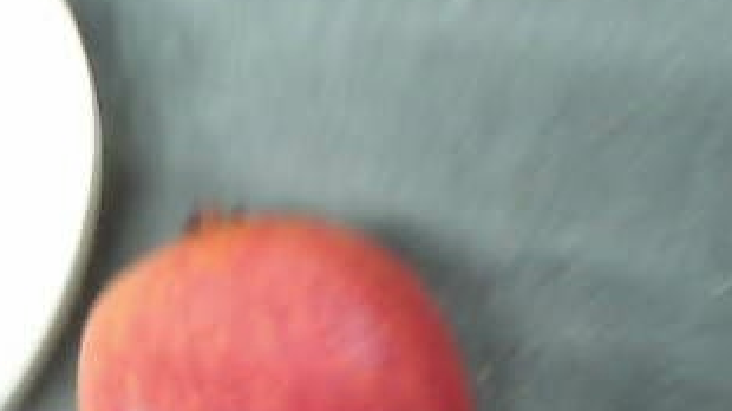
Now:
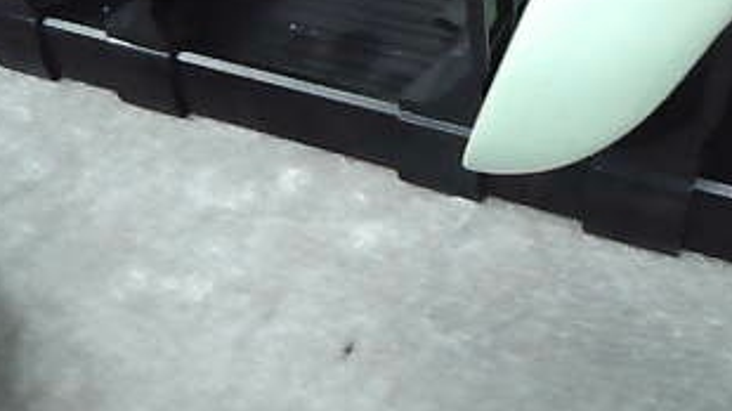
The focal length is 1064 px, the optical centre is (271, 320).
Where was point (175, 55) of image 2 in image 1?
out of view
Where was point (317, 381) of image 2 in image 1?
[405, 1]
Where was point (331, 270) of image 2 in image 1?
out of view
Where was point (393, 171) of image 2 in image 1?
out of view
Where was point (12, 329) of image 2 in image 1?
[108, 13]
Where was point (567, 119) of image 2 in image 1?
out of view
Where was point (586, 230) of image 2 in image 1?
out of view
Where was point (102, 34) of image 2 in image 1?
out of view
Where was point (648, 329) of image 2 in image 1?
out of view
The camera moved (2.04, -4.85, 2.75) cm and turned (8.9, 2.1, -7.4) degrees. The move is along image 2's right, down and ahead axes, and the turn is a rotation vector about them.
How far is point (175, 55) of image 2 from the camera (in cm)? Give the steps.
Same point in image 1: out of view, so can't triangulate
Depth ~ 29.1 cm
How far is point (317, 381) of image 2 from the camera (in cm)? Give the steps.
Same point in image 1: (405, 1)
Lens distortion: small
Corrected for the turn = (405, 1) rotated by (-8.9, -2.1, 7.4) degrees = (390, 191)
Shift in y = 191 - 381 = -190 px
Pixels from centre = 191 - 320 = -129 px
Depth = (focal length * move down - pixels from centre * move ahead) / shift = (1064 * (-4.85) - (-129) * 2.75) / (-190) = (-5160.4 - (-354.75)) / (-190) = -4805.65 / (-190) = 25.3 cm
